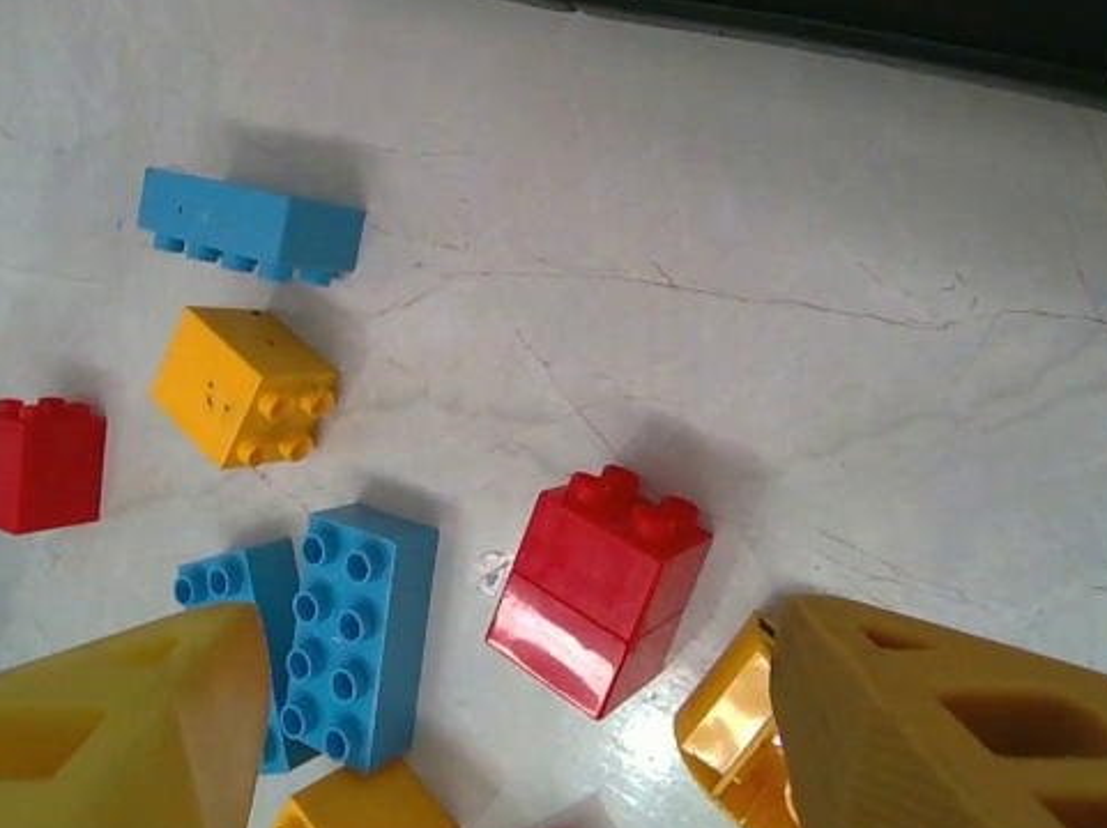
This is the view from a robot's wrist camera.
[request] A pointer held at the stray blue brick located at (224, 224) should indicate the red lego located at (40, 454). Which way in the image does it aim horizontally, right or left?
[reply] left
[request] If you cut the photo vertically between the stray blue brick located at (224, 224) and the red lego located at (40, 454), would the red lego located at (40, 454) be on the left-hand piece?
[reply] yes
[request] Does the yellow lego located at (245, 387) fall inside the left half of the frame?
[reply] yes
[request] If you faced the camera, which of your ears, right or left, would be farther from the yellow lego located at (245, 387)?
[reply] left
